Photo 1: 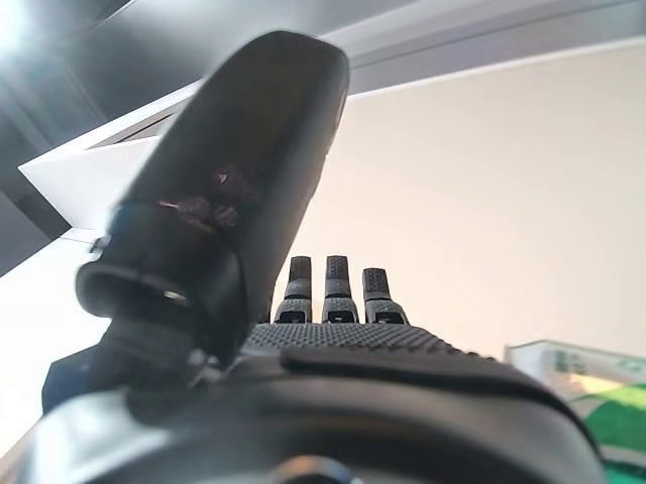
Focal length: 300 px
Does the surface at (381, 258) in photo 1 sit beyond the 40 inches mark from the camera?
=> nope
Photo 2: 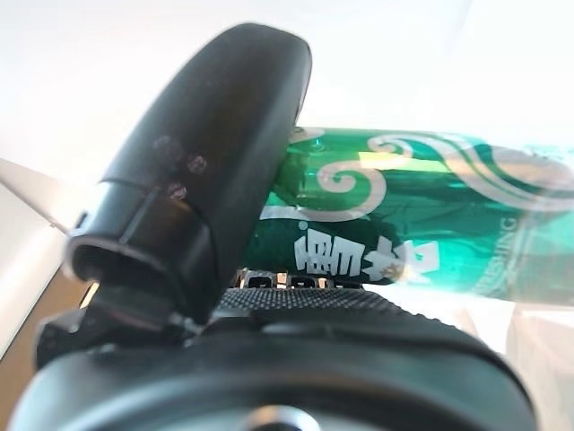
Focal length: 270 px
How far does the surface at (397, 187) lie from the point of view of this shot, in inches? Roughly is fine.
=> 3 inches
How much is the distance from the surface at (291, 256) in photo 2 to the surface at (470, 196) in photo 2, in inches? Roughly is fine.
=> 2 inches
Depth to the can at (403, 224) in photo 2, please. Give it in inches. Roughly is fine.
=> 3 inches
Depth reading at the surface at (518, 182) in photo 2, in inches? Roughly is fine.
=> 3 inches
